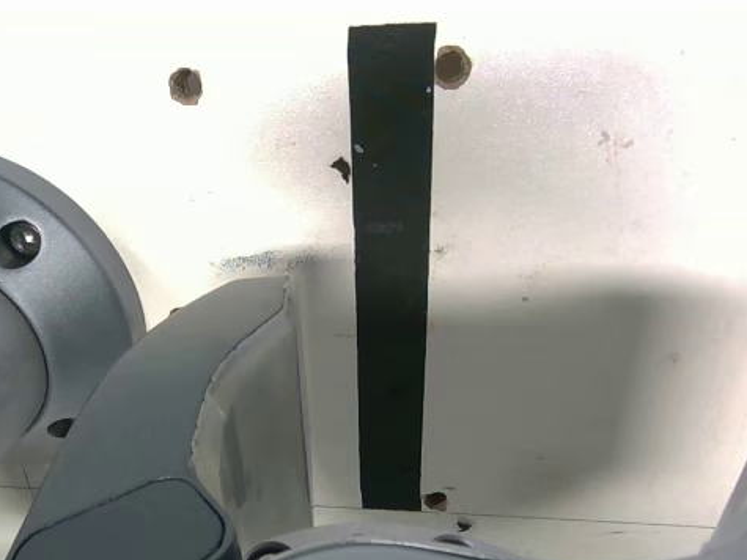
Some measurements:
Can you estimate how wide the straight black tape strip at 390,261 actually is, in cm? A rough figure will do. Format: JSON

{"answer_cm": 2}

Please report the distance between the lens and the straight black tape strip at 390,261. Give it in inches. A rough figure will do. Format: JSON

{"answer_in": 7}

